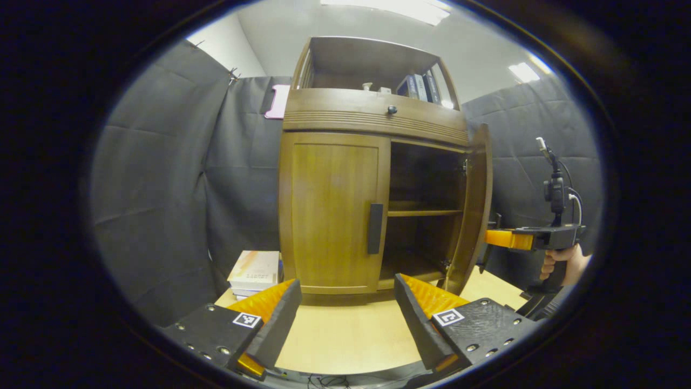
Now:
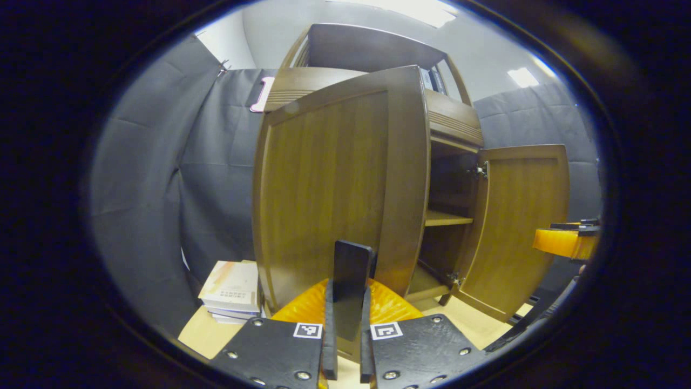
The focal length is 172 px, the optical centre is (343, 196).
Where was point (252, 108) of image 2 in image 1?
[267, 115]
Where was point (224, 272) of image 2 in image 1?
[249, 259]
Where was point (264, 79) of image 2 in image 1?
[275, 86]
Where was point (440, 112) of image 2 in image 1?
[427, 120]
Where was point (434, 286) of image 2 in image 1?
[429, 272]
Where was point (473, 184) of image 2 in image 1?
[461, 180]
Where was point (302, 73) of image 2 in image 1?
[309, 94]
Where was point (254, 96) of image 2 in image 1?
[267, 104]
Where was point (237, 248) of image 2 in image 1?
[257, 239]
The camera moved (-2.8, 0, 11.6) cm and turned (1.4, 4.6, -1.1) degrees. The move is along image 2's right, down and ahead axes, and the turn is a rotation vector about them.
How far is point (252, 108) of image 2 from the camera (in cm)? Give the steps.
Same point in image 1: (267, 115)
Lens distortion: too large to triangulate
Depth by eye: about 77.4 cm
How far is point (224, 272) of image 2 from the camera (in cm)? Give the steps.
Same point in image 1: (249, 259)
Lens distortion: too large to triangulate
Depth by eye: about 44.3 cm
